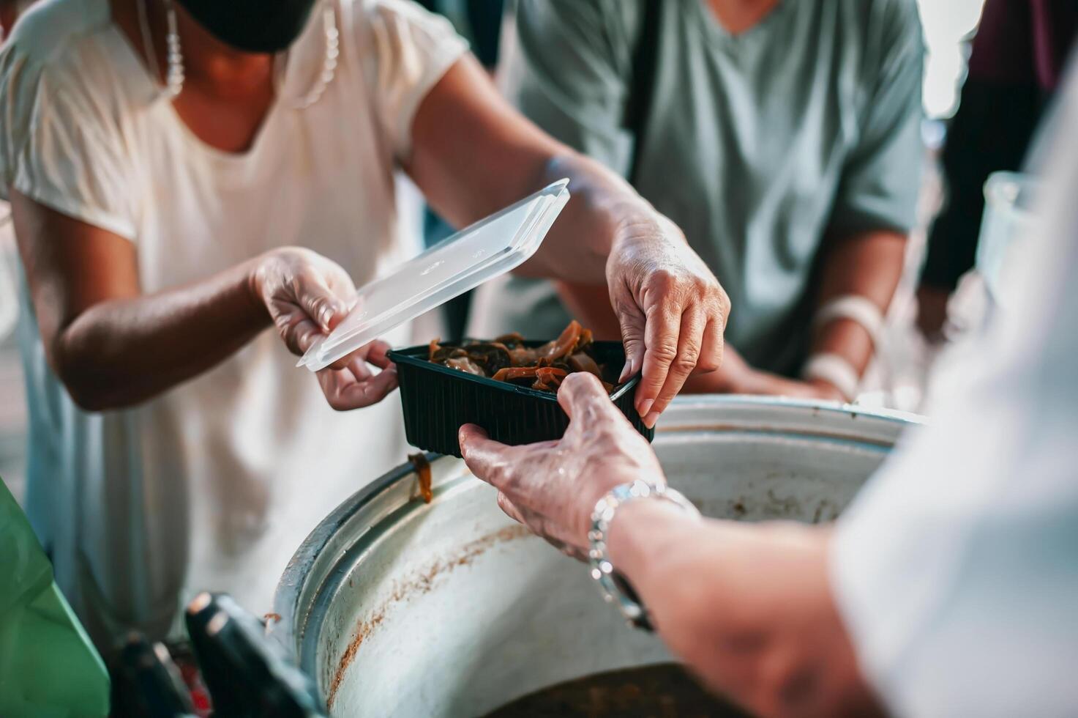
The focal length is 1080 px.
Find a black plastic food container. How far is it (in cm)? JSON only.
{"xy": [490, 401], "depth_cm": 66.2}
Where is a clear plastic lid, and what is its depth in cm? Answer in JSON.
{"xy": [443, 272], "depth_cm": 66.7}
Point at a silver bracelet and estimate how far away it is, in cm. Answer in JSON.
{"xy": [599, 546], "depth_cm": 52.0}
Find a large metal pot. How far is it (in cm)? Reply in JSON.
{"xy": [517, 590], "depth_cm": 80.8}
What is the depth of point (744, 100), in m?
1.118
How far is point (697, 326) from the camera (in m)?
0.717
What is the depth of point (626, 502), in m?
0.517
